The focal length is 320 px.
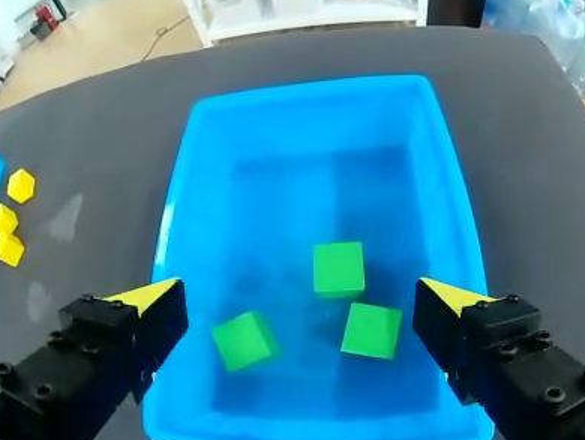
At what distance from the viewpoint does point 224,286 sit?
0.23 meters

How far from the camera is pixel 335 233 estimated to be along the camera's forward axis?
225mm

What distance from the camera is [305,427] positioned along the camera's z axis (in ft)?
0.57

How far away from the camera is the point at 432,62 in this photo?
0.28 metres

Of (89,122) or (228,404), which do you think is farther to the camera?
(89,122)

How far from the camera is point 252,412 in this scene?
188 millimetres

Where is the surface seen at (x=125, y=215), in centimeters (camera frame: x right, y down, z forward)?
(-16.2, 0.1, 27.9)

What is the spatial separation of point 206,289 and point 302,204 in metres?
0.09

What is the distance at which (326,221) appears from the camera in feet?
0.75

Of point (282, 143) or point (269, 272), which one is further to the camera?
point (282, 143)

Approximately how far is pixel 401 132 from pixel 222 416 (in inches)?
9.72

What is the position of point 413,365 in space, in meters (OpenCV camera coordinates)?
(0.074, 0.096, 0.178)

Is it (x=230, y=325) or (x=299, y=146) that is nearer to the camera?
(x=230, y=325)

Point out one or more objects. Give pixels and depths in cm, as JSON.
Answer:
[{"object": "green cubes", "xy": [339, 268], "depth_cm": 18.3}]

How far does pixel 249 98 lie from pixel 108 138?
9.16 inches

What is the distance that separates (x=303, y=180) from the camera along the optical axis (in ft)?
0.81

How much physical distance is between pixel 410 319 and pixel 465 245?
7.2 centimetres

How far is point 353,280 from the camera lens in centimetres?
17.9
